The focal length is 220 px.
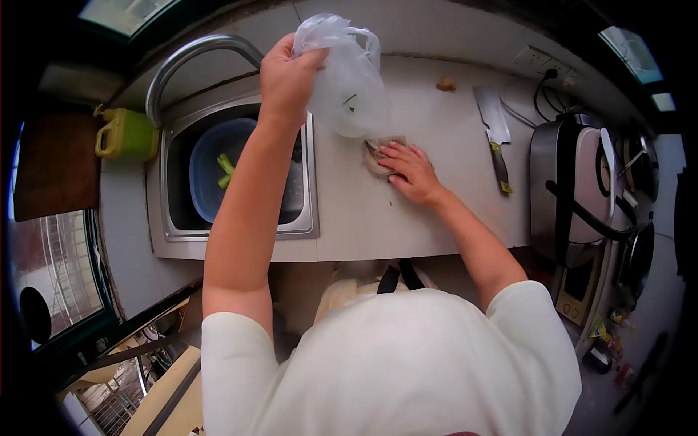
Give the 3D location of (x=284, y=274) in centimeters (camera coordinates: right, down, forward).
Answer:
(-46.7, 36.0, 148.5)

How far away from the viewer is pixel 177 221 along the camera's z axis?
538 millimetres

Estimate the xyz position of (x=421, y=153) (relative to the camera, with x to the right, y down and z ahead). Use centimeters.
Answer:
(14.6, -14.5, 43.1)

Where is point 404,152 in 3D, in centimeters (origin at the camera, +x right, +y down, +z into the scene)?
(10.8, -14.3, 42.8)

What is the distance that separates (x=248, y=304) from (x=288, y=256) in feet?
0.928

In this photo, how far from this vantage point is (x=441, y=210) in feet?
1.287

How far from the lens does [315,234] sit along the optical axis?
1.598 feet

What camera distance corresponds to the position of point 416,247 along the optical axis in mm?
464

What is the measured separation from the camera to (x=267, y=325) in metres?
0.240

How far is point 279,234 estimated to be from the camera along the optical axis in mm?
510

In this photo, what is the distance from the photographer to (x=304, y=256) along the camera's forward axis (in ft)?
1.633

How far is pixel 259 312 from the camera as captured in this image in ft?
0.775

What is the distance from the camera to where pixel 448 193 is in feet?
1.293

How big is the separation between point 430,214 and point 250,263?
0.373 meters
